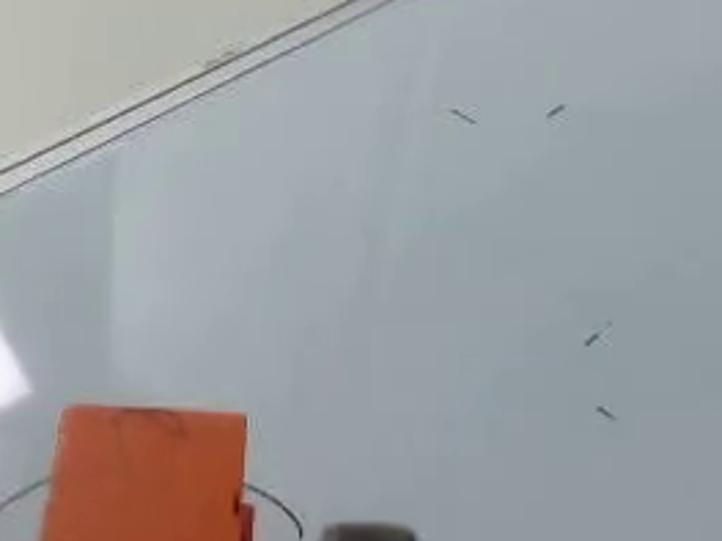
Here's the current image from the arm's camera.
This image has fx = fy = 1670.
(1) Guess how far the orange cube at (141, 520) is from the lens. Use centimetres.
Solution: Roughly 42.0 cm.
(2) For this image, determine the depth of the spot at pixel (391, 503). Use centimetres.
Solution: It's roughly 56.0 cm from the lens.
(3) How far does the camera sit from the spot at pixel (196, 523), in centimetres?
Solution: The depth is 42.1 cm.
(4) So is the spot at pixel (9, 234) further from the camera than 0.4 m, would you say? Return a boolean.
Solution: True
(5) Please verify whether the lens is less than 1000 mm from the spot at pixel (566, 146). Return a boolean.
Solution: True
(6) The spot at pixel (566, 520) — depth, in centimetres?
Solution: About 56.5 cm from the camera.
